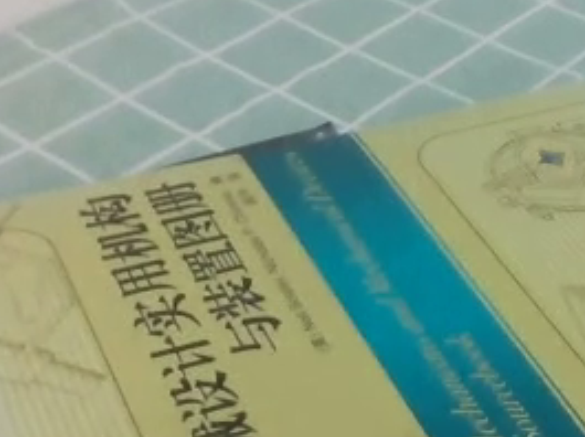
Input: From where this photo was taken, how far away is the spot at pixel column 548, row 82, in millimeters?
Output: 561 millimeters
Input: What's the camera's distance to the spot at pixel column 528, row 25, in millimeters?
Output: 599 millimeters
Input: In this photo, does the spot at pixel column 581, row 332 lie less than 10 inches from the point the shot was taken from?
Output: no
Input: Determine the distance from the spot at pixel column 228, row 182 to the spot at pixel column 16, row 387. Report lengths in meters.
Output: 0.11 meters
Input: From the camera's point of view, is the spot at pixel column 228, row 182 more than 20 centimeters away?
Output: yes
